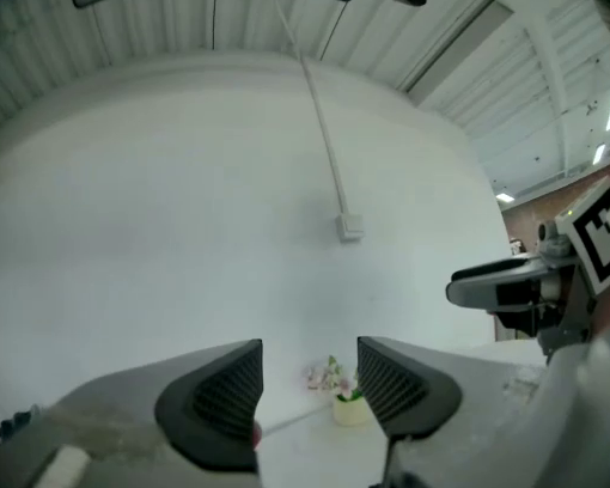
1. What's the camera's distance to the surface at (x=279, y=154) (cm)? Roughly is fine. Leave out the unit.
63
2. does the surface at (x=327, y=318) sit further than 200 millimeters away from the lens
yes
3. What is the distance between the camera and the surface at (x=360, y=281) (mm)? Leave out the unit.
611
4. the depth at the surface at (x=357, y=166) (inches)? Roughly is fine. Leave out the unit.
29
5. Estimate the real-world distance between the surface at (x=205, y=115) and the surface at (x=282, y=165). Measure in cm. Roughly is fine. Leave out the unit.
39
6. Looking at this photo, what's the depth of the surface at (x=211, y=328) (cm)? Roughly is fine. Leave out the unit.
44
